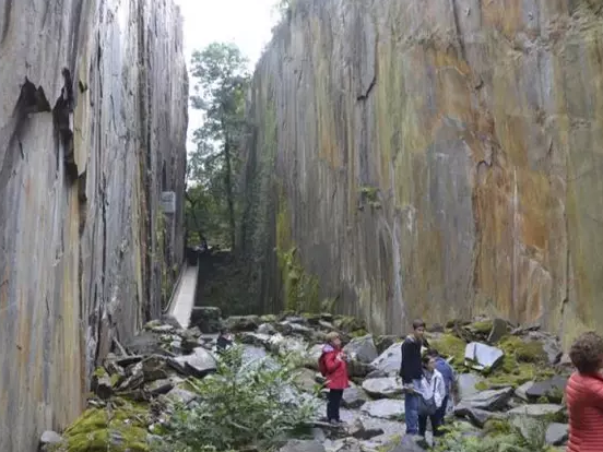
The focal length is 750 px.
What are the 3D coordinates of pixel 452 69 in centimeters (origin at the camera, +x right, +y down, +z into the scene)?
(243, -252, 1208)

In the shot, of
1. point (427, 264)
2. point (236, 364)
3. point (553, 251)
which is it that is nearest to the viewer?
point (236, 364)

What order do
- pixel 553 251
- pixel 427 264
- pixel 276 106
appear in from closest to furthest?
pixel 553 251 → pixel 427 264 → pixel 276 106

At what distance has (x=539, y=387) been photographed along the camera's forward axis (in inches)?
328

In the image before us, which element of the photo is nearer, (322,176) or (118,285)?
(118,285)

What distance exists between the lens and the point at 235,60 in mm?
35772

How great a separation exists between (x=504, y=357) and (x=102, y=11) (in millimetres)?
7570

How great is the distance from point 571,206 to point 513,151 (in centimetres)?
169

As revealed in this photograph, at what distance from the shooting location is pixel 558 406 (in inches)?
304

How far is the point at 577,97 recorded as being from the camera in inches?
350

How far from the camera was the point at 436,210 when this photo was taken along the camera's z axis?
1277 cm

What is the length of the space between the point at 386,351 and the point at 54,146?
675cm

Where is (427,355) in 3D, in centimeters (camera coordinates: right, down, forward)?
(127, 131, 767)

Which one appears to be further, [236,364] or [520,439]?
[236,364]

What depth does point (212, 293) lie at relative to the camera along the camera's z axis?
33.2 m

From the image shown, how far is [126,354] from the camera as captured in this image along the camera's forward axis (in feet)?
41.1

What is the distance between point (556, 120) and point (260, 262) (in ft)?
71.9

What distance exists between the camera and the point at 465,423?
7581 mm

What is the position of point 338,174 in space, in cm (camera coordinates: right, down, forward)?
(93, -132, 1898)

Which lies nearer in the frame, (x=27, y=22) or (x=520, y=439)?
(x=27, y=22)

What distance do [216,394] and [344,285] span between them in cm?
1097

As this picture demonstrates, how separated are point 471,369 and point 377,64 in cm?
769

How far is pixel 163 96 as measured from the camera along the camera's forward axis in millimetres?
24869
